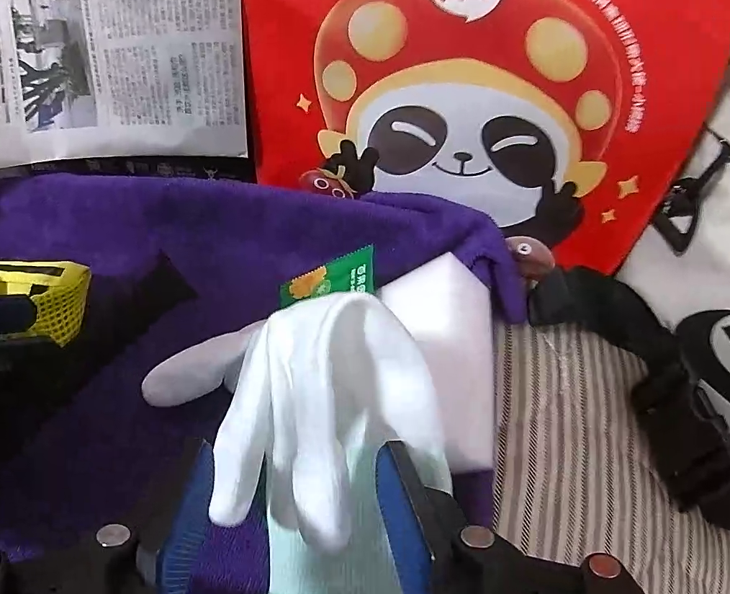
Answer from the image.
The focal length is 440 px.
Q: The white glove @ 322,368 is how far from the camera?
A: 4.3 inches
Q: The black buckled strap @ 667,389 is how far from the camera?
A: 7.5 inches
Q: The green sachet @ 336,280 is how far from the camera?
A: 8.1 inches
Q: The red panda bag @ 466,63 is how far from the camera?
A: 6.9 inches
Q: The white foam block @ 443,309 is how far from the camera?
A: 6.5 inches
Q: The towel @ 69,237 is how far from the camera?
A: 9.1 inches
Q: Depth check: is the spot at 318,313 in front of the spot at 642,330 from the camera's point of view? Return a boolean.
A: True
